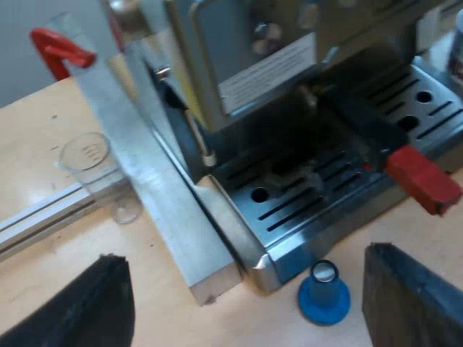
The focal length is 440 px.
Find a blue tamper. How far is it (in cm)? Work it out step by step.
Position in the image: (323, 296)
Opposite edges: (300, 307), (344, 283)
Size in the image = √((344 - 300)² + (307 - 283)²) = 50 px
Actual size ≈ 4.9 cm
Depth = focal length · actual size / size in the image = 440 · 4.9 / 50 = 43.1 cm
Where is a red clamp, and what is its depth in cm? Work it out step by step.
Position in the image: (432, 188)
Opposite edges: (409, 193), (436, 165)
Size in the image = √((436 - 409)² + (193 - 165)²) = 39 px
Actual size ≈ 2.4 cm
Depth = focal length · actual size / size in the image = 440 · 2.4 / 39 = 27.1 cm
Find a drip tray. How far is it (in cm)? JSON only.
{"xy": [301, 198], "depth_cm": 44.4}
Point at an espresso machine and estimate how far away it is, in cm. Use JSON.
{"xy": [306, 118], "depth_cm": 50.4}
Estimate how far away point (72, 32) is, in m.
0.694
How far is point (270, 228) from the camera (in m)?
0.430
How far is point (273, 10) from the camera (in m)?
0.240
